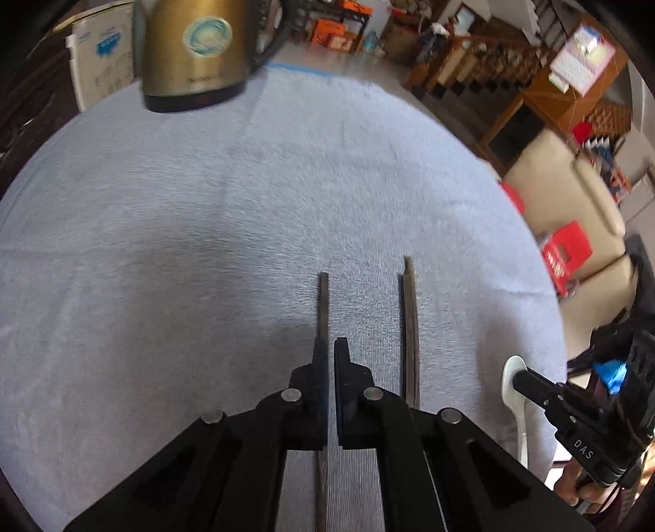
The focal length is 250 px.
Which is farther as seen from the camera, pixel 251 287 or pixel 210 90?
pixel 210 90

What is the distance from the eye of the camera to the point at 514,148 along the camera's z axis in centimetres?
141.5

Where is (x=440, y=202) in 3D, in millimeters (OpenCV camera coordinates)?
(133, -92, 263)

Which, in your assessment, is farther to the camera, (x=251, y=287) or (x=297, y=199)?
(x=297, y=199)

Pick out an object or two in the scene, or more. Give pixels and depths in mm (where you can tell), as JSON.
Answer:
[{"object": "round table", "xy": [164, 205], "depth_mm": 166}, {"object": "spoon", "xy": [509, 383], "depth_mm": 151}, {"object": "white box", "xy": [102, 61]}, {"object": "gold electric kettle", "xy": [193, 53]}]

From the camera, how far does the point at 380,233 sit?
212mm

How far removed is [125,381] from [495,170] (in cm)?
230.5

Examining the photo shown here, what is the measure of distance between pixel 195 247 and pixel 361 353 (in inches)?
5.39

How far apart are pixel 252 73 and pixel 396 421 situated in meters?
0.482

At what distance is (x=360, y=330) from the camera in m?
0.169

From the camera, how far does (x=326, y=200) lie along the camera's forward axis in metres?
0.211

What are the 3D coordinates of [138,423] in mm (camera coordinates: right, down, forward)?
(-114, 87, 101)

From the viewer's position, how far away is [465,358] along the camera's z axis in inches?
7.24

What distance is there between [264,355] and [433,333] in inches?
5.10

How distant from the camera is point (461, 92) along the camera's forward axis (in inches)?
82.07

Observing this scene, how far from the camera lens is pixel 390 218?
22.4 centimetres

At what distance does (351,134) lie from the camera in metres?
0.273

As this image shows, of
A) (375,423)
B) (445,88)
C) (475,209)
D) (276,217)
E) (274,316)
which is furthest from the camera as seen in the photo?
(445,88)
